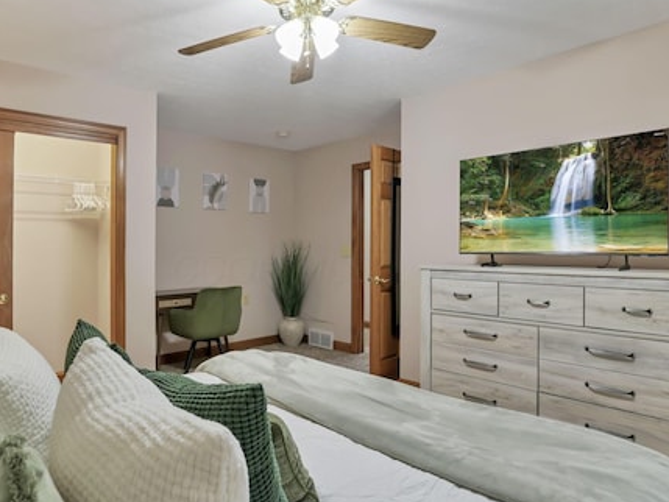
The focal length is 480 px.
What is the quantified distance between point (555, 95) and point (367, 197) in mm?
3251

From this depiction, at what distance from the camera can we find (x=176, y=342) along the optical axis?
16.1 feet

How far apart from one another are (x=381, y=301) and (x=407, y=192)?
91 cm

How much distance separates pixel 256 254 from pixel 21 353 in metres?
4.55

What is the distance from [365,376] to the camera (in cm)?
201

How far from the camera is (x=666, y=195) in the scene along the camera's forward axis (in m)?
2.73

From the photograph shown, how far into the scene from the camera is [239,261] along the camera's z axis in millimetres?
5532

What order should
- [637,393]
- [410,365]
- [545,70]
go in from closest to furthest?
[637,393]
[545,70]
[410,365]

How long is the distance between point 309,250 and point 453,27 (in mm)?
3443

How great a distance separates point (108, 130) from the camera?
346 cm

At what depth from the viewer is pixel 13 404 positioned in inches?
37.3

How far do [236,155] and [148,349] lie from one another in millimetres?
2637

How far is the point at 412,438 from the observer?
1.46 metres

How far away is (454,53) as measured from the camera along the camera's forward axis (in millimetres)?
3184

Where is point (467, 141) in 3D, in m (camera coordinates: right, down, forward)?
(0.94, -0.80, 3.72)

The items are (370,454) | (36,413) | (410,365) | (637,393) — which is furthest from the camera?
(410,365)

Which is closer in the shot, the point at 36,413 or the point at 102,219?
the point at 36,413

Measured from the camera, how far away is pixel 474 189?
3436mm

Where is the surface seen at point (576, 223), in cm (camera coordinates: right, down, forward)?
(137, -15, 301)

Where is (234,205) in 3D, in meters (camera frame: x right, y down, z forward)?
(-1.16, -0.53, 5.48)

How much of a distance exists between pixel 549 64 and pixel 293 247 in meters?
3.46

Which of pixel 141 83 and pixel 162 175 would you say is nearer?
pixel 141 83

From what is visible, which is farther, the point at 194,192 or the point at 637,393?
the point at 194,192
